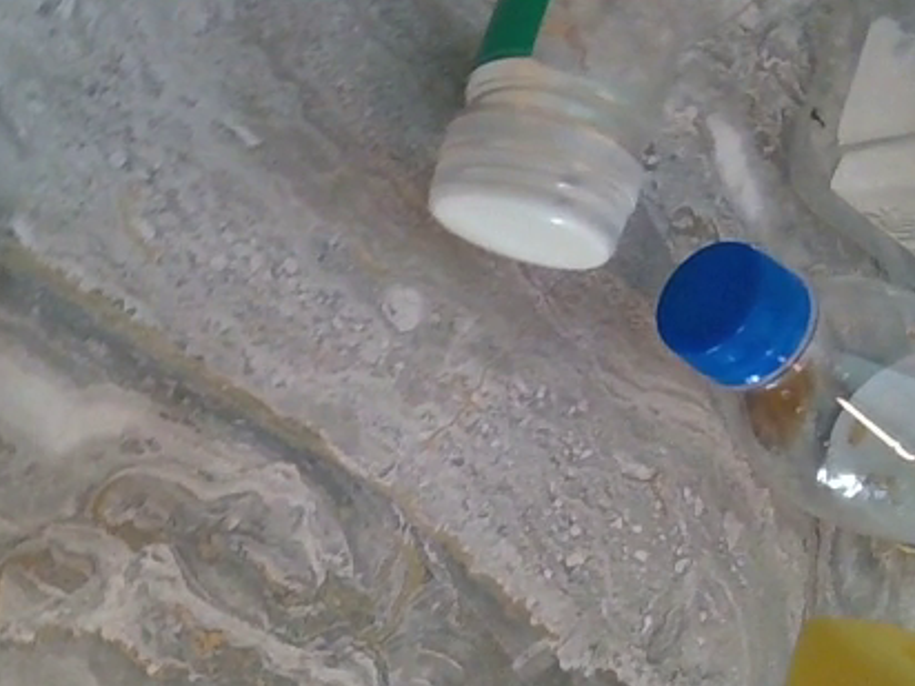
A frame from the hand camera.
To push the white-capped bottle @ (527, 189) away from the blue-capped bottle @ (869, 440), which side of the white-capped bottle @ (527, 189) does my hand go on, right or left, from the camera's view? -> right
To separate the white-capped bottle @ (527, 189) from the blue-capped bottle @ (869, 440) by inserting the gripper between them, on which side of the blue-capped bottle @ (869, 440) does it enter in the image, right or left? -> left
